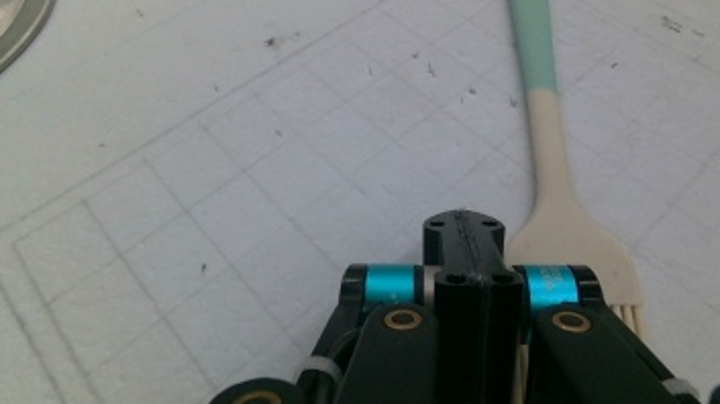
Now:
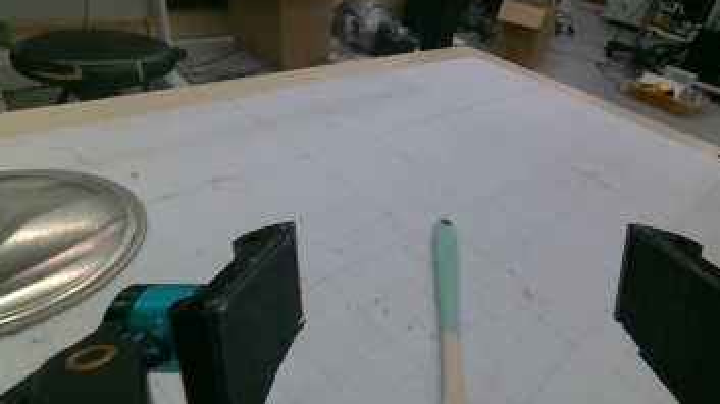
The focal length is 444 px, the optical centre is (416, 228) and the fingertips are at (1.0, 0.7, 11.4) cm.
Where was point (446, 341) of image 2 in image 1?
[537, 105]
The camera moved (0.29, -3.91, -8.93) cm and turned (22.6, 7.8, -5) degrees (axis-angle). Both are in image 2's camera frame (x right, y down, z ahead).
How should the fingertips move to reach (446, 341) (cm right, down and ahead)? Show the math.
Same point in image 1: (537, 105)
Lens distortion: small
With the camera's turn undone = (537, 105) rotated by (-22.6, -7.8, 5) degrees = (473, 292)
Shift in y = 292 − 341 = -49 px
Pixels from centre = 292 − 228 = 64 px
Depth = (focal length × move down − pixels from centre × move ahead) / shift = (444 × (-3.91) − 64 × (-8.93)) / (-49) = (-1736.04 − (-571.52)) / (-49) = -1164.52 / (-49) = 23.8 cm
Right of the camera = (x − centre x) × depth / focal length = (446 − 416) × 23.8 / 444 = 1.6 cm
Down from the camera = (y − centre y) × depth / focal length = (341 − 228) × 23.8 / 444 = 6.1 cm
From the fingertips = (right, down, depth) − fingertips = (1.6, 6.1, 23.8) − (1.0, 0.7, 11.4) = (0.6, 5.4, 12.4) cm
Would closing now pinch that exact spot? no
